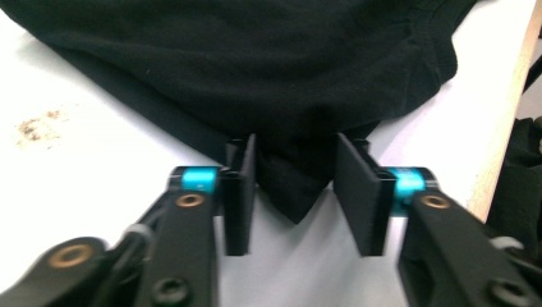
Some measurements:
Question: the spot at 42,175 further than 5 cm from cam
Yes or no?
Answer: yes

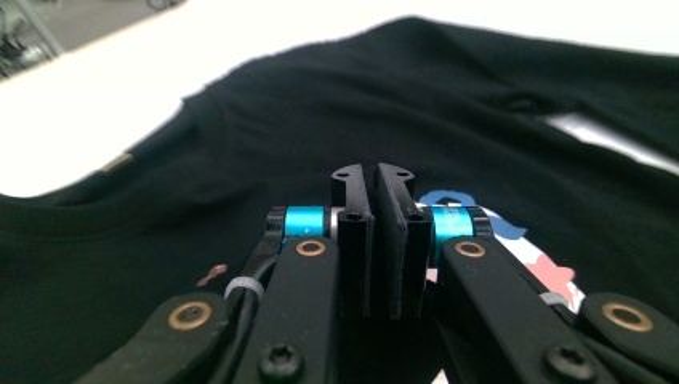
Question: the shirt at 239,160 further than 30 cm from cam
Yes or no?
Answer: no

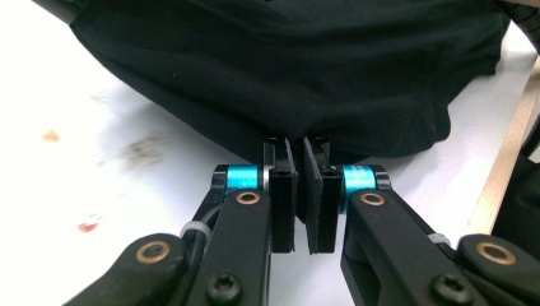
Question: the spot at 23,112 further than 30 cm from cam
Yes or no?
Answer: no

